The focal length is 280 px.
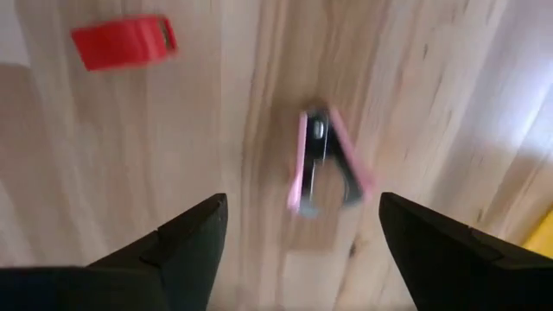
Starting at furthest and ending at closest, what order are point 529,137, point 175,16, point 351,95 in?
point 529,137, point 351,95, point 175,16

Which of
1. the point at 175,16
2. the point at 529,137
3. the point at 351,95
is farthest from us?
the point at 529,137

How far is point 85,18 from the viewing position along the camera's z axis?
12.5 centimetres

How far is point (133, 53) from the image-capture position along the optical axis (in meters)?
0.116

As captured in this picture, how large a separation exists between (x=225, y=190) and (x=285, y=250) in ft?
0.215

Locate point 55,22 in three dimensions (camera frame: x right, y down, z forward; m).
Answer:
(-0.102, -0.060, 0.125)

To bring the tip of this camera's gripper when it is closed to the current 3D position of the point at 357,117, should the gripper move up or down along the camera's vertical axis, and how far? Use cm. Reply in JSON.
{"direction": "up", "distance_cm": 4.0}

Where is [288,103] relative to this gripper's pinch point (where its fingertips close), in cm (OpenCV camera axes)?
(-0.7, -4.7, 4.1)

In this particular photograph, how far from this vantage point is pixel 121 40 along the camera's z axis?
11.2 cm

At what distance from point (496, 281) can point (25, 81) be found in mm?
196

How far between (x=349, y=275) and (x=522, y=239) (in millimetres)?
134

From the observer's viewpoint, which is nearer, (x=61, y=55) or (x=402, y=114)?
(x=61, y=55)

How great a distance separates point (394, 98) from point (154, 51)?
122 millimetres

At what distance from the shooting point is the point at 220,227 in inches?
3.77

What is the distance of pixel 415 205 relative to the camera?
0.304 feet

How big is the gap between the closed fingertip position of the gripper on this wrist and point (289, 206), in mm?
74

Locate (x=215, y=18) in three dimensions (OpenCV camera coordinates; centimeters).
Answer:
(-3.1, -6.4, 12.9)

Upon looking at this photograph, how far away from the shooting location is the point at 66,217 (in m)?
0.174

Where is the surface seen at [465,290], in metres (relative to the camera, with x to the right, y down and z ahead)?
(0.043, 0.032, 0.065)

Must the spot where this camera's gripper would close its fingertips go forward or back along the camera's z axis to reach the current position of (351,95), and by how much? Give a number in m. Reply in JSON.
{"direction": "forward", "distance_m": 0.042}

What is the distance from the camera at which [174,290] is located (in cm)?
6.5

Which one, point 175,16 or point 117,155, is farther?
point 117,155

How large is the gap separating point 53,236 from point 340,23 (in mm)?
216

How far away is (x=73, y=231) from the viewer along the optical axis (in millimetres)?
179

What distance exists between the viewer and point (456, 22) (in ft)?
0.451
